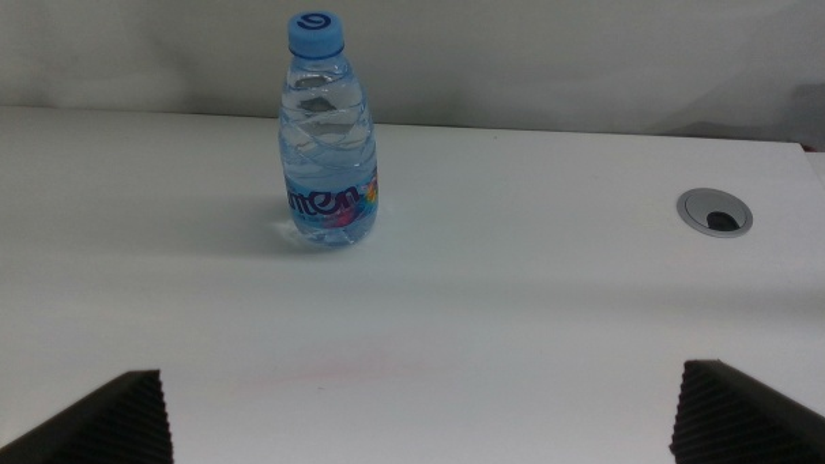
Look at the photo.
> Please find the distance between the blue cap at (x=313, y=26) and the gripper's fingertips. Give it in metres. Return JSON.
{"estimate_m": 0.286}
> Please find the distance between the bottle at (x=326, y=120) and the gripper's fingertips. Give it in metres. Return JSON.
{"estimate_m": 0.295}
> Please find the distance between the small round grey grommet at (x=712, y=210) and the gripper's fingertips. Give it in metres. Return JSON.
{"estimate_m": 0.443}
